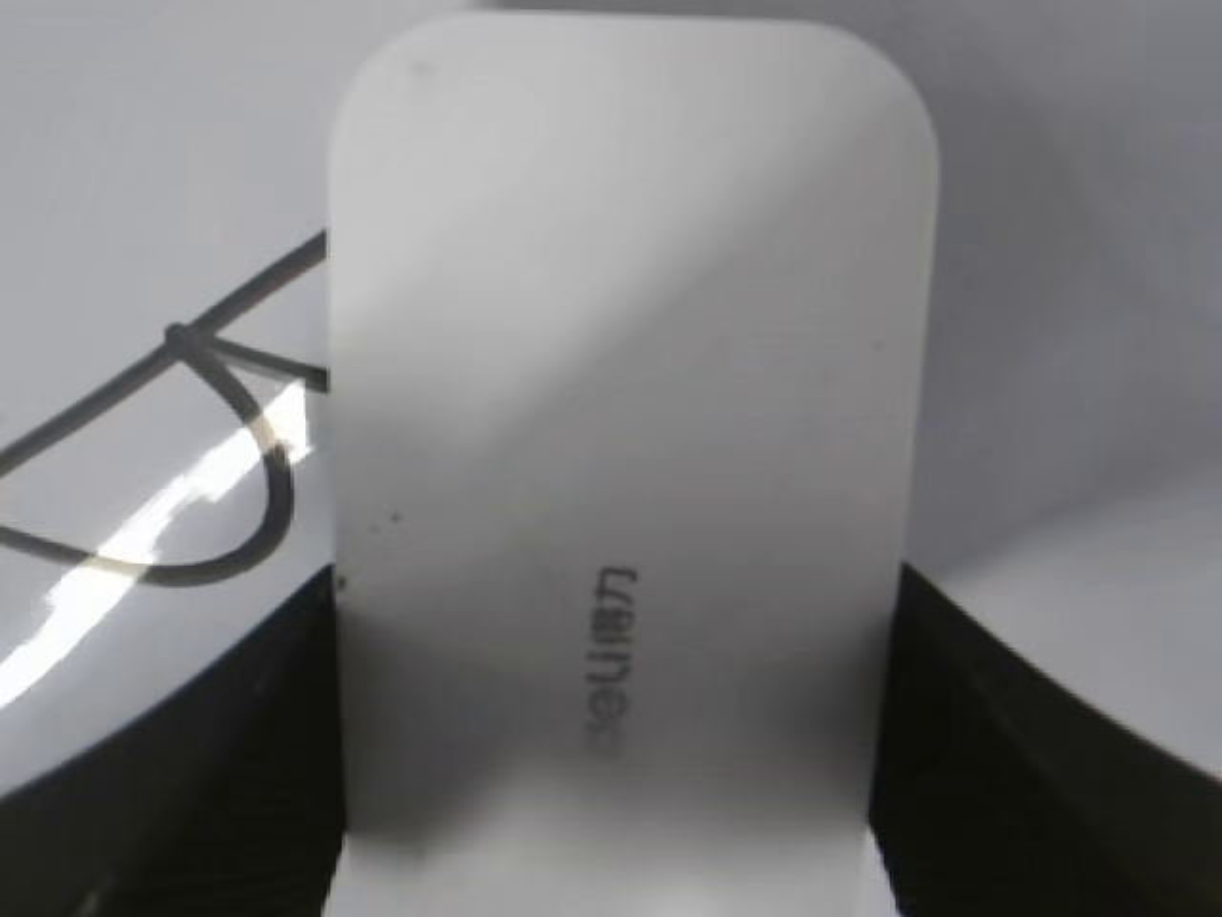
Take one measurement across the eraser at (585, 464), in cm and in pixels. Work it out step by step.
Actual size ~ 6.1 cm
Edge pixels: (333, 464), (911, 464)
Size in the image = 911 - 333 = 578 px
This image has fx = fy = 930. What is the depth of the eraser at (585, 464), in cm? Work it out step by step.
Distance from the camera = focal length * actual size / size in the image = 930 * 6.1 / 578 = 9.8 cm
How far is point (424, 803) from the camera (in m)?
0.109
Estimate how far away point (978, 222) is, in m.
0.139
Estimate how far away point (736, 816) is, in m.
0.109
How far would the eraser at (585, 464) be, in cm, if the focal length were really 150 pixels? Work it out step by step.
Distance from the camera = focal length * actual size / size in the image = 150 * 6.1 / 578 = 1.6 cm
